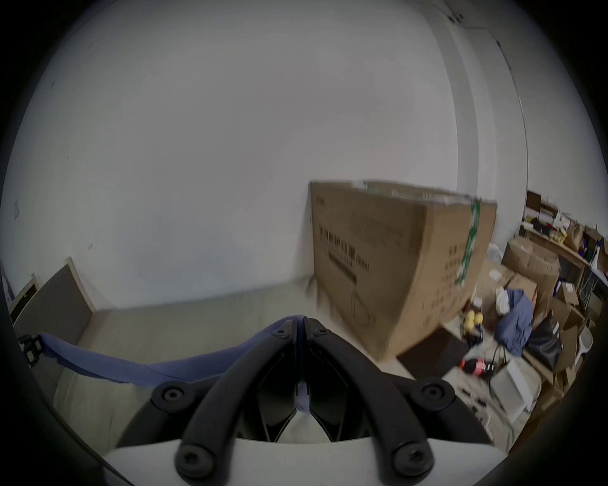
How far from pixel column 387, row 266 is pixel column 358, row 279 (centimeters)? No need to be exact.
13
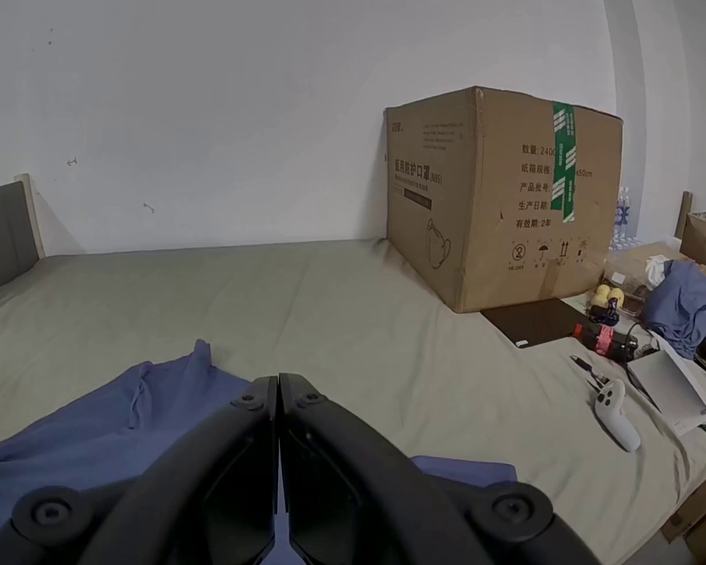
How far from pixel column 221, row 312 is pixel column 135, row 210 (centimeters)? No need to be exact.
70
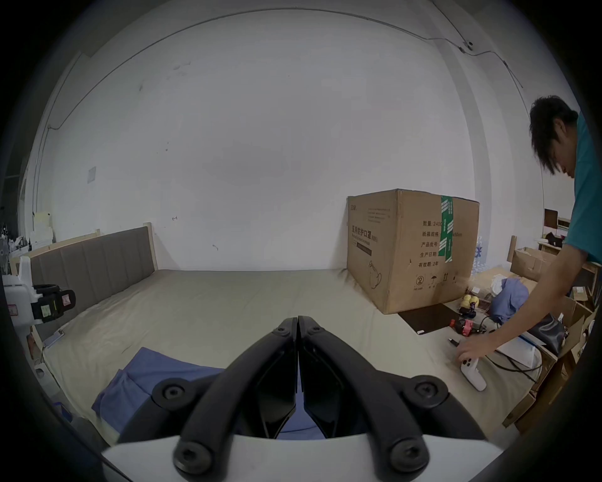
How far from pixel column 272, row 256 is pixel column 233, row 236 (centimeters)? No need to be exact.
22
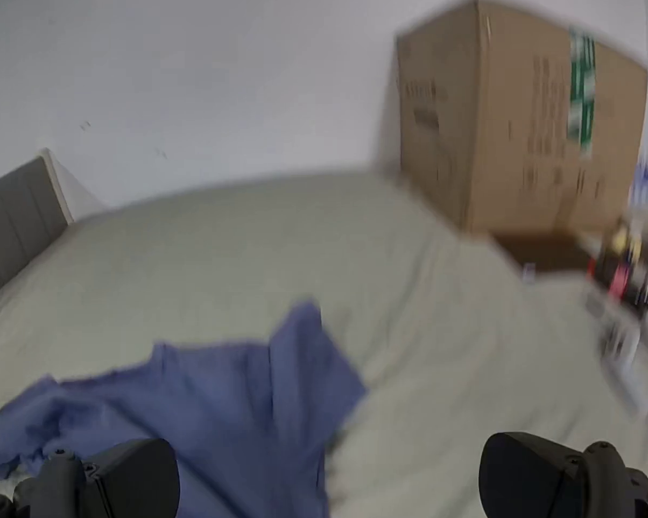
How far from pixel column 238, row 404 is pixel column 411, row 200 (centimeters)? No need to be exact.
70
